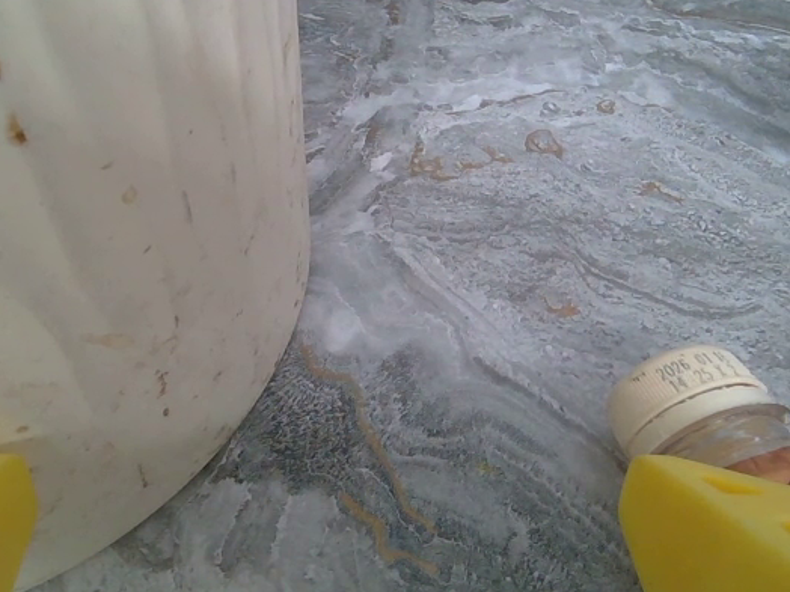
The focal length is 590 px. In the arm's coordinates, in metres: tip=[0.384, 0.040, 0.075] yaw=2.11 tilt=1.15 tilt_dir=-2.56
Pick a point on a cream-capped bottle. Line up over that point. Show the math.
Cream-capped bottle: at (694, 410)
Where the gripper would land: (345, 579)
Offset right in the image: about 0.075 m
Offset up in the image: about 0.025 m
Image right, in the arm's axes = (cos(yaw), sin(yaw)) = (cos(2.11), sin(2.11)) = (-0.513, 0.858)
Image up, in the arm's axes = (-sin(yaw), cos(yaw)) = (-0.858, -0.513)
Move = offset right * image right + offset up * image up = 0.075 * (-0.513, 0.858) + 0.025 * (-0.858, -0.513) = (-0.060, 0.052) m
Target = tip + move = (0.384, 0.040) + (-0.060, 0.052) = (0.324, 0.092) m
Length of the move = sqrt((-0.060)^2 + 0.052^2) = 0.079 m
Lined up to begin with (within 0.02 m)? 0.079 >= 0.02, so no
